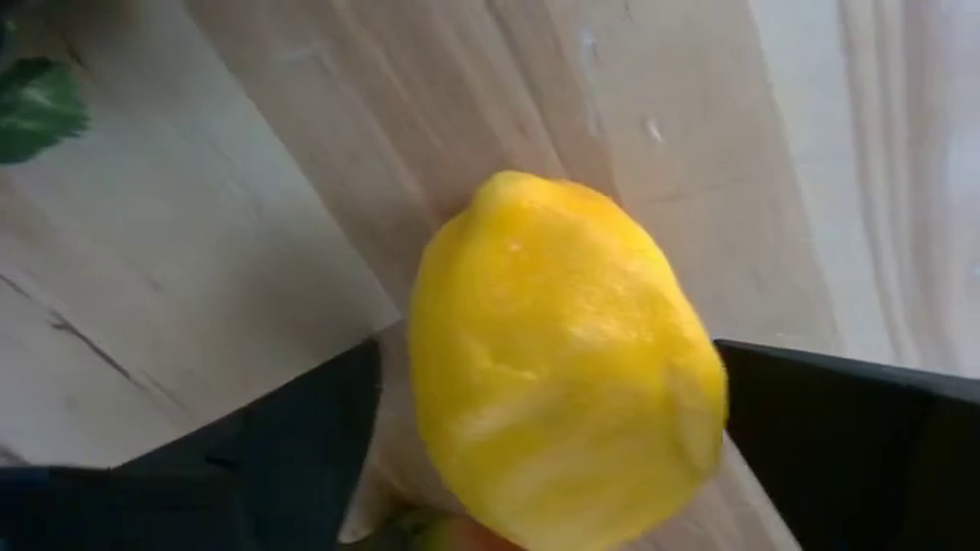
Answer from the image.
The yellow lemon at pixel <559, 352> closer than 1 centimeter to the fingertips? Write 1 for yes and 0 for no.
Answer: 0
